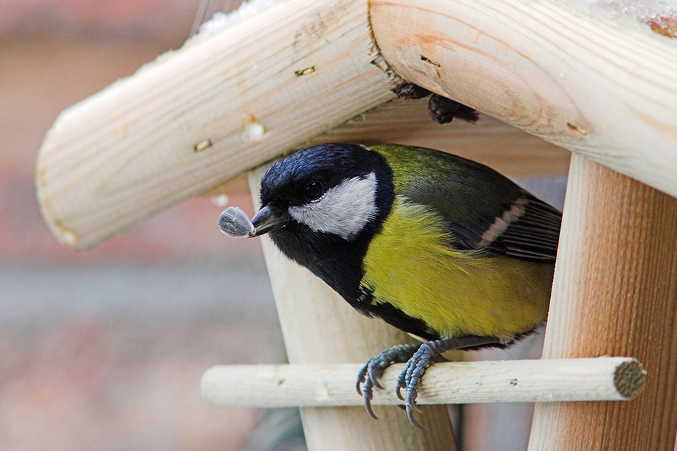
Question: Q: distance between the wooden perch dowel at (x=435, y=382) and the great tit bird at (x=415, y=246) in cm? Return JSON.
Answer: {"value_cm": 3.8}

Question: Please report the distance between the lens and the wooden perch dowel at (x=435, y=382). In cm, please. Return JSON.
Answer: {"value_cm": 28.9}

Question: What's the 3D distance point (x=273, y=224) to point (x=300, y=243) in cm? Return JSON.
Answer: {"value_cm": 1.1}

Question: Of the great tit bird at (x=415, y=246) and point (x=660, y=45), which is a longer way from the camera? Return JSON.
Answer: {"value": "great tit bird at (x=415, y=246)"}

